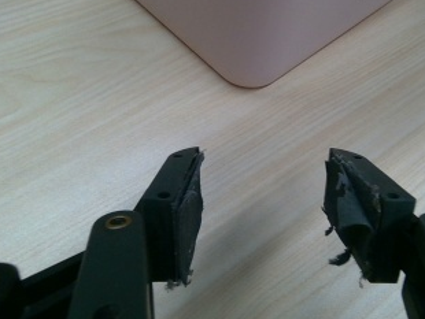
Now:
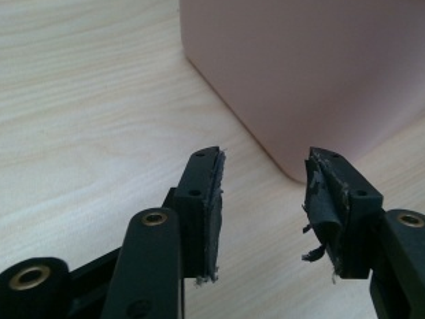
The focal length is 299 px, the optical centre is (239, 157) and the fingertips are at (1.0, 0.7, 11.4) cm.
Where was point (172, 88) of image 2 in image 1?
[102, 14]
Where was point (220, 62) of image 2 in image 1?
out of view
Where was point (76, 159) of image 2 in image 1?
out of view
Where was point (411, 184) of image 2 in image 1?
[367, 79]
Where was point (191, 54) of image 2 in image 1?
out of view
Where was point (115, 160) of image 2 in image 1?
[41, 87]
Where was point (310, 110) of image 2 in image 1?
out of view
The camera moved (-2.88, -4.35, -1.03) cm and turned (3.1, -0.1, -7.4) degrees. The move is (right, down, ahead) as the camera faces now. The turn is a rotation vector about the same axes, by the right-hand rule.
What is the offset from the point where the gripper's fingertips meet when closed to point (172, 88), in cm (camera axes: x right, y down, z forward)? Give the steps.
In image 1: (102, 14)
Lens distortion: small
Corrected for the turn = (102, 14) rotated by (-3.1, 0.1, 7.4) degrees = (124, 18)
Shift in y = 18 − 88 = -70 px
Pixels from centre = 18 − 157 = -139 px
Depth = (focal length × move down − pixels from centre × move ahead) / shift = (299 × (-4.35) − (-139) × (-1.03)) / (-70) = (-1300.65 − 143.17) / (-70) = -1443.82 / (-70) = 20.6 cm
Right of the camera = (x − centre x) × depth / focal length = (172 − 239) × 20.6 / 299 = -4.6 cm
Down from the camera = (y − centre y) × depth / focal length = (88 − 157) × 20.6 / 299 = -4.8 cm
Offset = (right, down, depth) − fingertips = (-4.6, -4.8, 20.6) − (1.0, 0.7, 11.4) = (-5.6, -5.5, 9.2) cm
Is that point where the fingertips would close? no
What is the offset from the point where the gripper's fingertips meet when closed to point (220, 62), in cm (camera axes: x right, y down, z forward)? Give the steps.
In image 1: out of view, so can't triangulate
Depth by eye ≈ 17.7 cm
Right of the camera = (x − centre x) × depth / focal length = (220 − 239) × 17.7 / 299 = -1.1 cm
Down from the camera = (y − centre y) × depth / focal length = (62 − 157) × 17.7 / 299 = -5.6 cm
Offset = (right, down, depth) − fingertips = (-1.1, -5.6, 17.7) − (1.0, 0.7, 11.4) = (-2.1, -6.3, 6.3) cm
Is that point where the fingertips would close? no
